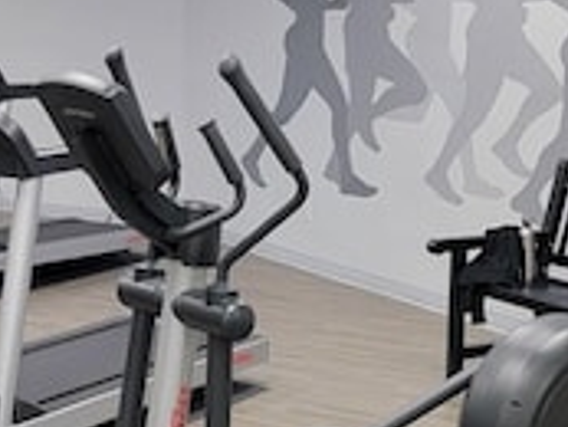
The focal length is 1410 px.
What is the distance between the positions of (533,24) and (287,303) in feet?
6.38

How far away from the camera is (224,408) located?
119 inches

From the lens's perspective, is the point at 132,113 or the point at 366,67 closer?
the point at 132,113

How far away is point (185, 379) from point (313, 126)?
500cm

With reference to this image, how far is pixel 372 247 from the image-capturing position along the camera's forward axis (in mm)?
7723

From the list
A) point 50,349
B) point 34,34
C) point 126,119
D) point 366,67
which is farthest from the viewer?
point 34,34

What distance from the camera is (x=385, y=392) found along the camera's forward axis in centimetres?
580

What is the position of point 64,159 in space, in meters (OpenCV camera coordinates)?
(-0.73, -0.18, 4.64)

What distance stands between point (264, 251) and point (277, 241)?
0.15 m

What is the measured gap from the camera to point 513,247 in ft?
18.4

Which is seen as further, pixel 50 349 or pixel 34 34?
pixel 34 34

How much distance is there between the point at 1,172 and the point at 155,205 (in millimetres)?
1400

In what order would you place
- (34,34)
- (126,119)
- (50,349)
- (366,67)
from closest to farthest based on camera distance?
(126,119)
(50,349)
(366,67)
(34,34)

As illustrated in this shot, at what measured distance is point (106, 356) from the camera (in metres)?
5.51

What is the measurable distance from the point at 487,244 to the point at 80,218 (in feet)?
12.9

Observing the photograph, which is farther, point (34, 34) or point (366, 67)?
point (34, 34)

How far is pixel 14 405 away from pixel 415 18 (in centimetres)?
341

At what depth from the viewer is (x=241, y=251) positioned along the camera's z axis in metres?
3.00

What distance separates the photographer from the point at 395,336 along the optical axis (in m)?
6.77

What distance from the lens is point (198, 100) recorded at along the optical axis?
9153mm

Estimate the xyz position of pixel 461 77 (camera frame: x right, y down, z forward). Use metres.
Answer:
(0.82, -0.65, 6.99)

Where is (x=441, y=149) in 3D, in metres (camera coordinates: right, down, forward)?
(0.75, -0.31, 7.15)

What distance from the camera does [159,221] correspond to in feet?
10.1
